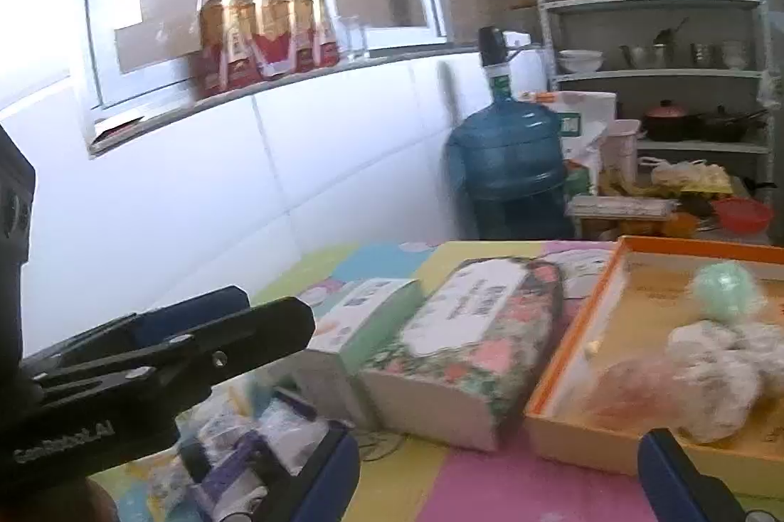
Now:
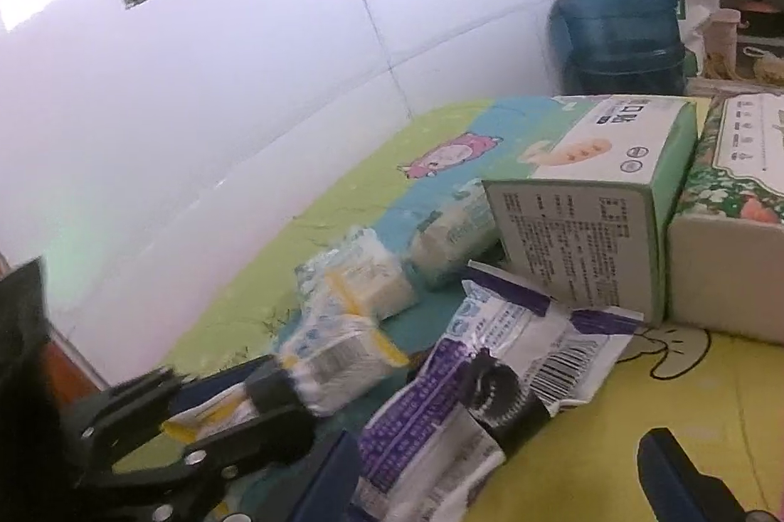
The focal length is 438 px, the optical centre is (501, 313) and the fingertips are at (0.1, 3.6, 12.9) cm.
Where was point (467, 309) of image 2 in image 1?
[265, 415]
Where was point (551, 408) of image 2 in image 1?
[293, 472]
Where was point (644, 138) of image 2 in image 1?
[355, 320]
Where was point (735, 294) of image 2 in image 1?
[403, 413]
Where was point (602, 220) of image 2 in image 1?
[326, 371]
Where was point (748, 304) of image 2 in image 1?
[412, 419]
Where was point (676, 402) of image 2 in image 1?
[370, 474]
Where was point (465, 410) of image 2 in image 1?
[251, 468]
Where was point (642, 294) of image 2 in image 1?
[357, 412]
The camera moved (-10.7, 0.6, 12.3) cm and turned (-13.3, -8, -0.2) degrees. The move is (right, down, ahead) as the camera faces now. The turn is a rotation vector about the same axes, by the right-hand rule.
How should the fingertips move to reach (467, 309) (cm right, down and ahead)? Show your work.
Match in image 1: (265, 415)
Lens distortion: too large to triangulate
Depth ≈ 15.9 cm
Right of the camera = (x - centre x) × depth / focal length = (467 - 501) × 15.9 / 438 = -1.2 cm
Down from the camera = (y - centre y) × depth / focal length = (309 - 313) × 15.9 / 438 = -0.1 cm
From the fingertips = (right, down, depth) - fingertips = (-1.2, -0.1, 15.9) - (0.1, 3.6, 12.9) = (-1.3, -3.7, 3.0) cm
If I closed now, would that point be between the fingertips? no
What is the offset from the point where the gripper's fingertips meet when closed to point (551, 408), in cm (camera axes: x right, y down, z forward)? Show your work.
Match in image 1: (293, 472)
Lens distortion: too large to triangulate
Depth ≈ 14.0 cm
Right of the camera = (x - centre x) × depth / focal length = (551 - 501) × 14.0 / 438 = 1.6 cm
Down from the camera = (y - centre y) × depth / focal length = (408 - 313) × 14.0 / 438 = 3.0 cm
From the fingertips = (right, down, depth) - fingertips = (1.6, 3.0, 14.0) - (0.1, 3.6, 12.9) = (1.5, -0.6, 1.1) cm
If I closed now, would that point be between the fingertips? maybe
